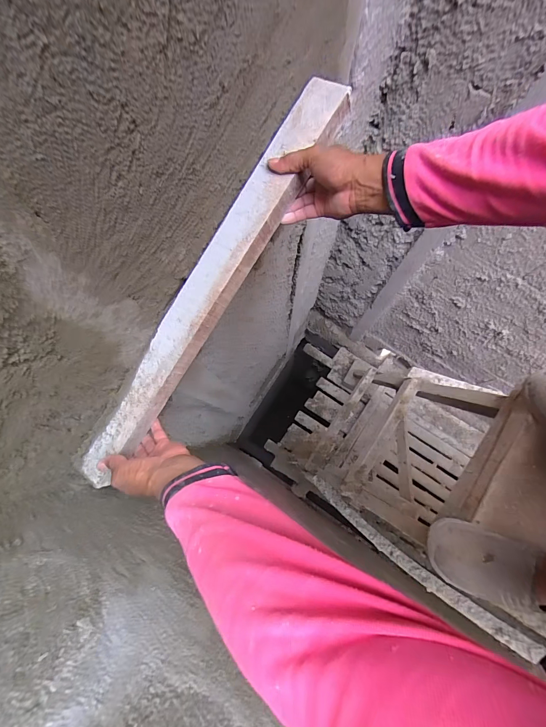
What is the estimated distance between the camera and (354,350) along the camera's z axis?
218.4 cm

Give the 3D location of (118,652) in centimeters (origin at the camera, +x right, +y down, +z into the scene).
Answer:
(-14.6, 27.4, 30.2)

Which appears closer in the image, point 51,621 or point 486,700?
point 486,700

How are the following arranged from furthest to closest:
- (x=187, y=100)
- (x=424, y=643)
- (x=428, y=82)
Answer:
(x=428, y=82)
(x=187, y=100)
(x=424, y=643)

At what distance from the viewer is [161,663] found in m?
0.320

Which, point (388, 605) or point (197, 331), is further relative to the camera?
point (197, 331)

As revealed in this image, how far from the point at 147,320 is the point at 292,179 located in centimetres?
26.9

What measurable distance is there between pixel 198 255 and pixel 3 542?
38.9cm

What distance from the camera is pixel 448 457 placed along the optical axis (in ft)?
6.165

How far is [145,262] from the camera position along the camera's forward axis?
35.2 centimetres

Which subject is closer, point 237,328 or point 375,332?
point 237,328

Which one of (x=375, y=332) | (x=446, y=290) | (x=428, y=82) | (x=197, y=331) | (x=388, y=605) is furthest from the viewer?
(x=375, y=332)

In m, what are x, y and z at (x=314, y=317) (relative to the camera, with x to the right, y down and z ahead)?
(0.279, -0.304, 2.127)

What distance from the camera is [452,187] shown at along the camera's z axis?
1.029 feet

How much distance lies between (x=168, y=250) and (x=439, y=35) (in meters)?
0.767

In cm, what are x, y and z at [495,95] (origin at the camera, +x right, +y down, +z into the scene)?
(46.6, -56.2, 66.9)

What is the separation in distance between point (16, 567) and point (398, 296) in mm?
1474

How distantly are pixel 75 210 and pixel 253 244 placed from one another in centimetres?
23.3

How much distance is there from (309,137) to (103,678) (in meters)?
0.622

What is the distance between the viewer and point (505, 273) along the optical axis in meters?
1.014

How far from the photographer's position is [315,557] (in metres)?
0.217

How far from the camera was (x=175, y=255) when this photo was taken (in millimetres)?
394

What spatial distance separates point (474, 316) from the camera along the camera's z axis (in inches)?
49.59
